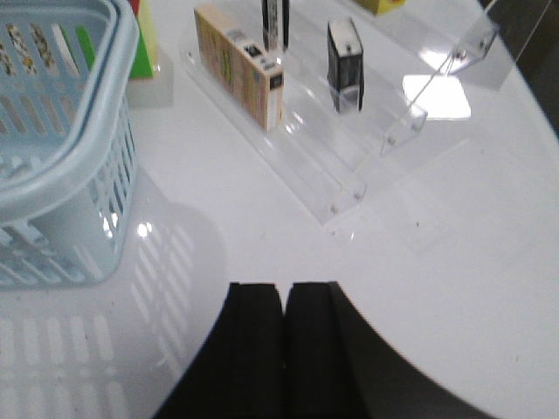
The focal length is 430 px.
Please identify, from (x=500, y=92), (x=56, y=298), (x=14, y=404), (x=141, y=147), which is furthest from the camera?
(x=500, y=92)

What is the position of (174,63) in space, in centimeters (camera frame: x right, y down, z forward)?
(-13.6, -18.0, 57.2)

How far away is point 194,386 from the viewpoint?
0.07 metres

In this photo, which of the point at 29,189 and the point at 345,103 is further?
the point at 345,103

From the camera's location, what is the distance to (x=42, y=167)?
0.23 metres

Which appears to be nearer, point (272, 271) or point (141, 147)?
point (272, 271)

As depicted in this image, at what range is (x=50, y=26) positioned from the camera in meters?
0.36

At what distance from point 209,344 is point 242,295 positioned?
0.02m

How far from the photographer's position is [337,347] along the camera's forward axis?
0.286 ft

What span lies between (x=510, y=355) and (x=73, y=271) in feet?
1.22

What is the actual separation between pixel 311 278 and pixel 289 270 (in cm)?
2.2

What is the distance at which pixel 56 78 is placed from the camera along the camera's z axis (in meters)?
0.40

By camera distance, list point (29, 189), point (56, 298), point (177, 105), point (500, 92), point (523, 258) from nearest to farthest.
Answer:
point (29, 189) → point (56, 298) → point (523, 258) → point (177, 105) → point (500, 92)

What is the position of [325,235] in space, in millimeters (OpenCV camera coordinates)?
(48, 36, 428)

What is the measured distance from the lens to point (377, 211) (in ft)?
1.47

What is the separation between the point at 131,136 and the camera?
0.42 m

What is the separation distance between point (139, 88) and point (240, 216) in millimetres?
231

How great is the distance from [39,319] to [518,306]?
0.42 m

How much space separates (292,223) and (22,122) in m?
0.29

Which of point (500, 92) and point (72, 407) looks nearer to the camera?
point (72, 407)

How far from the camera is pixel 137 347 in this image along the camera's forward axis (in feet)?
1.18

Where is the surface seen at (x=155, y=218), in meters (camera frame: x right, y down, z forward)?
(-0.122, 0.019, 0.432)

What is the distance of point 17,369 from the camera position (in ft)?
1.14
